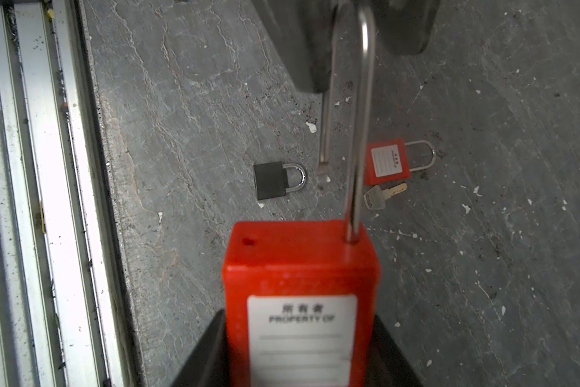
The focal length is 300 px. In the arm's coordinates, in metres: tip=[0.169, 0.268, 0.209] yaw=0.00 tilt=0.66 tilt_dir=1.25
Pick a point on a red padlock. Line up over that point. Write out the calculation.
Red padlock: pixel (299, 269)
Where the gripper would land: (293, 326)
Offset right in the picture ≈ -0.005 m
Offset up in the picture ≈ 0.020 m
Picture right, in the arm's axes = (cos(yaw), sin(yaw)) = (cos(0.00), sin(0.00)) = (1.000, 0.000)
Picture up, in the arm's axes = (-sin(yaw), cos(yaw)) = (0.000, 1.000)
Move = offset right × picture right + offset up × picture up = -0.005 × (1.000, 0.000) + 0.020 × (0.000, 1.000) = (-0.005, 0.020) m
New position = tip + move = (0.169, 0.268) + (-0.005, 0.020) = (0.164, 0.288) m
Length of the move = √((-0.005)² + 0.020²) = 0.021 m
Lined up before the move (within 0.02 m)? 0.021 ≥ 0.02, so no
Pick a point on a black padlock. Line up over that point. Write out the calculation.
Black padlock: pixel (269, 173)
Where the gripper would land: (293, 326)
Offset right in the picture ≈ 0.021 m, ignoring height (the point only appears left of the landing spot because of the viewpoint)
Offset up in the picture ≈ 0.061 m
Picture right, in the arm's axes = (cos(yaw), sin(yaw)) = (cos(0.00), sin(0.00)) = (1.000, 0.000)
Picture up, in the arm's axes = (-sin(yaw), cos(yaw)) = (0.000, 1.000)
Move = offset right × picture right + offset up × picture up = 0.021 × (1.000, 0.000) + 0.061 × (0.000, 1.000) = (0.021, 0.061) m
New position = tip + move = (0.169, 0.268) + (0.021, 0.061) = (0.190, 0.329) m
Length of the move = √(0.021² + 0.061²) = 0.065 m
Lined up before the move (within 0.02 m)? 0.065 ≥ 0.02, so no
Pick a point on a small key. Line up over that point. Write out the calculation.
Small key: pixel (377, 196)
Where the gripper would land: (293, 326)
Offset right in the picture ≈ 0.138 m
Offset up in the picture ≈ 0.041 m
Picture right, in the arm's axes = (cos(yaw), sin(yaw)) = (cos(0.00), sin(0.00)) = (1.000, 0.000)
Picture up, in the arm's axes = (-sin(yaw), cos(yaw)) = (0.000, 1.000)
Move = offset right × picture right + offset up × picture up = 0.138 × (1.000, 0.000) + 0.041 × (0.000, 1.000) = (0.138, 0.041) m
New position = tip + move = (0.169, 0.268) + (0.138, 0.041) = (0.307, 0.309) m
Length of the move = √(0.138² + 0.041²) = 0.144 m
Lined up before the move (within 0.02 m)? 0.144 ≥ 0.02, so no
